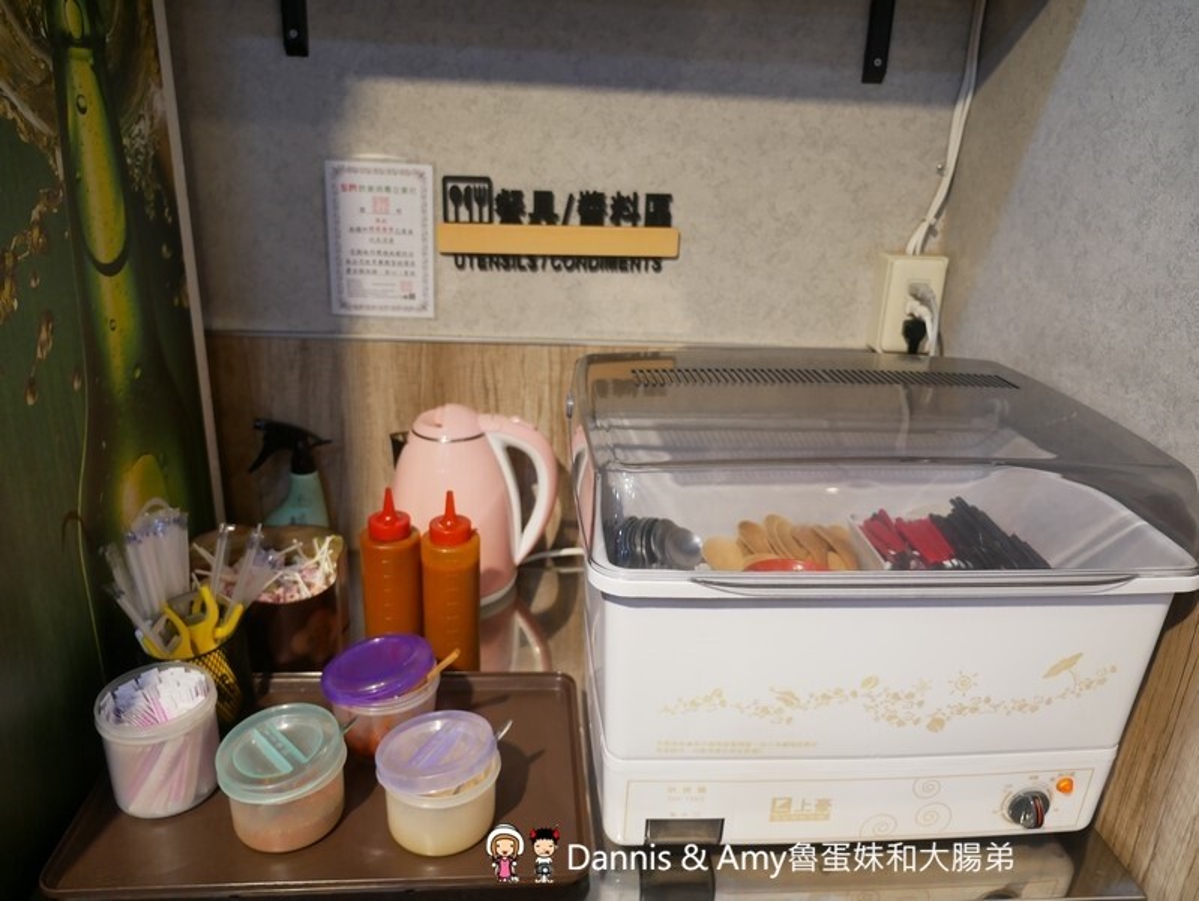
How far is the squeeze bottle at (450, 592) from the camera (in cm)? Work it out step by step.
Endpoints: (450, 491), (450, 667)
Actual size: about 19.8 cm
Apparent size = 667 - 491 = 176 px
Focal length: about 830 px
Distance from the camera = focal length * actual size / apparent size = 830 * 19.8 / 176 = 93.4 cm
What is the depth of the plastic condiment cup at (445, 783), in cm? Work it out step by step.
Endpoints: (437, 711), (437, 857)
Actual size: about 13.0 cm
Apparent size = 857 - 711 = 146 px
Distance from the camera = focal length * actual size / apparent size = 830 * 13.0 / 146 = 73.9 cm
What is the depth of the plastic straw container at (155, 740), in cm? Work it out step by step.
Endpoints: (155, 663), (155, 819)
Actual size: about 14.0 cm
Apparent size = 819 - 663 = 156 px
Distance from the camera = focal length * actual size / apparent size = 830 * 14.0 / 156 = 74.5 cm
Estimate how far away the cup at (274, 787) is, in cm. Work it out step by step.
Endpoints: (281, 704), (281, 853)
Actual size: about 13.2 cm
Apparent size = 853 - 704 = 149 px
Distance from the camera = focal length * actual size / apparent size = 830 * 13.2 / 149 = 73.5 cm
